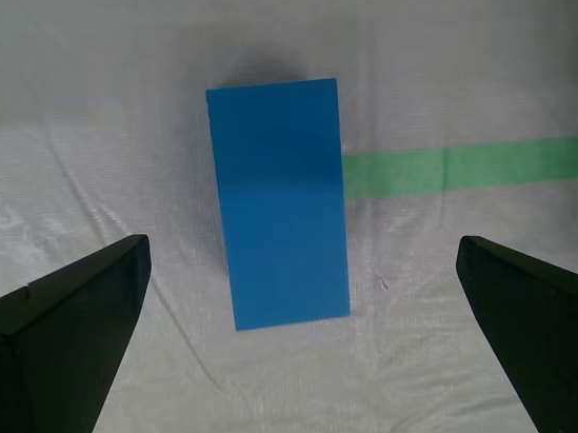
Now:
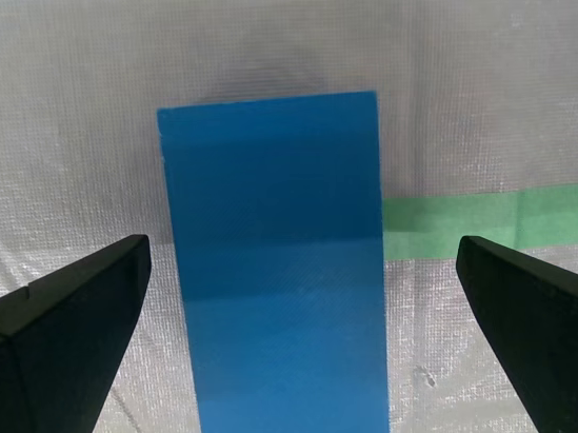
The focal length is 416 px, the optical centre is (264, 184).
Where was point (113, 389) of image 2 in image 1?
[159, 293]
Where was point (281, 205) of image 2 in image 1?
[280, 149]
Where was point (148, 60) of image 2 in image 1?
[186, 58]
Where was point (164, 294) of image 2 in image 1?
[196, 223]
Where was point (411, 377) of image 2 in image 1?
[371, 283]
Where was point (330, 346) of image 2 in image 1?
[311, 238]
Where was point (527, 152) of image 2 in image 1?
[449, 120]
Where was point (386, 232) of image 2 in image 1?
[351, 179]
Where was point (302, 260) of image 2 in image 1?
[293, 183]
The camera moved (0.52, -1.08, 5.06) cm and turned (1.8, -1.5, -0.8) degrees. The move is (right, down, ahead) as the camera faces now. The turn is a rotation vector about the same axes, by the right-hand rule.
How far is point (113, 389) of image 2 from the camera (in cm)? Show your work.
In image 1: (159, 293)
Lens distortion: small
Without the rotation = (159, 293) rotated by (-1.8, 1.5, 0.8) degrees = (168, 305)
Disparity in y = 305 - 389 = -84 px
Pixels from centre = 305 - 184 = 121 px
Depth = (focal length * move down - pixels from centre * move ahead) / disparity = (416 * (-1.08) - 121 * 5.06) / (-84) = (-449.28 - 612.26) / (-84) = -1061.54 / (-84) = 12.6 cm
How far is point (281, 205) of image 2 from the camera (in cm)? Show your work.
In image 1: (280, 149)
Lens distortion: small
Without the rotation = (280, 149) rotated by (-1.8, 1.5, 0.8) degrees = (291, 162)
Disparity in y = 162 - 205 = -43 px
Pixels from centre = 162 - 184 = -22 px
Depth = (focal length * move down - pixels from centre * move ahead) / disparity = (416 * (-1.08) - (-22) * 5.06) / (-43) = (-449.28 - (-111.32)) / (-43) = -337.96 / (-43) = 7.9 cm
